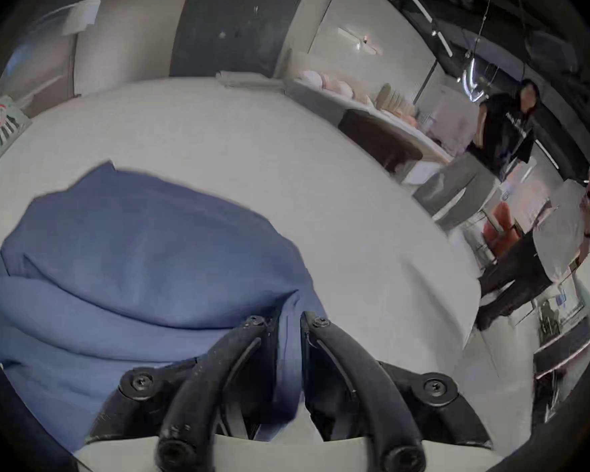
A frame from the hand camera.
- Which object has the greater depth, the spot at pixel (392, 156) or the spot at pixel (332, 87)? Format: JSON
- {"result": "spot at pixel (332, 87)"}
- Which object has the greater depth, the spot at pixel (284, 67) or the spot at pixel (321, 99)? Format: JSON
- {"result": "spot at pixel (284, 67)"}
- Which object has the greater depth, the spot at pixel (434, 115) or the spot at pixel (306, 102)? Format: JSON
- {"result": "spot at pixel (434, 115)"}
- Now find how far the spot at pixel (368, 132) is from the spot at pixel (434, 115). In m, please. Format: JSON
- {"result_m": 5.74}
